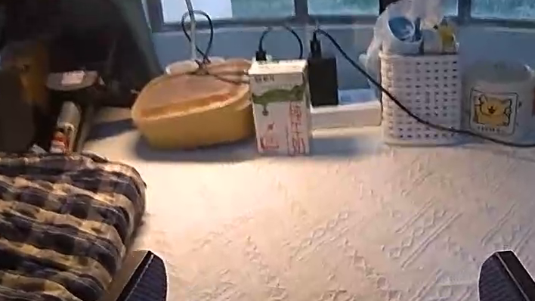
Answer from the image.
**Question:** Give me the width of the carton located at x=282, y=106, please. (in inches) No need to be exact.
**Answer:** Approx. 3 in

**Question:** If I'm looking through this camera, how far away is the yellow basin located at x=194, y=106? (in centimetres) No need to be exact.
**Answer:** Approx. 56 cm

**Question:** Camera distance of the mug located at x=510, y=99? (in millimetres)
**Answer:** Approx. 526 mm

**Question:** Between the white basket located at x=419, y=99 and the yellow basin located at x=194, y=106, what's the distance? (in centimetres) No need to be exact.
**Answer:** Approx. 28 cm

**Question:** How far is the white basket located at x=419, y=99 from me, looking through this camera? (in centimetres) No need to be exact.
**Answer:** Approx. 54 cm

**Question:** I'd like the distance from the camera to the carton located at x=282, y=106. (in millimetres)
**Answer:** Approx. 548 mm

